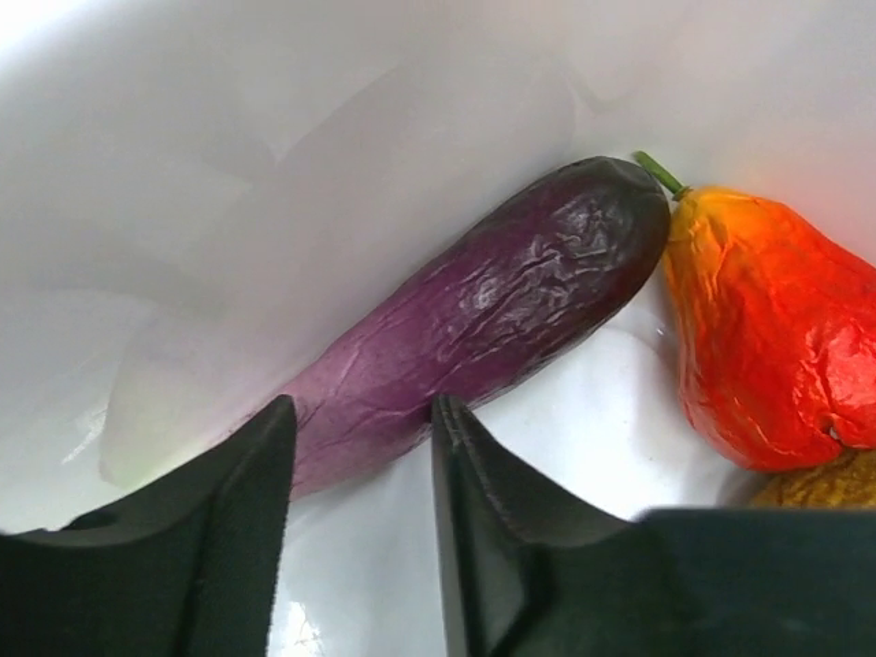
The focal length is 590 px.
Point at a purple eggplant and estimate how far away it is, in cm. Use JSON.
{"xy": [546, 267], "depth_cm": 14.7}
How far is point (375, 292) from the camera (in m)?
0.182
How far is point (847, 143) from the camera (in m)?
0.192
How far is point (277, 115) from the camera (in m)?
0.187
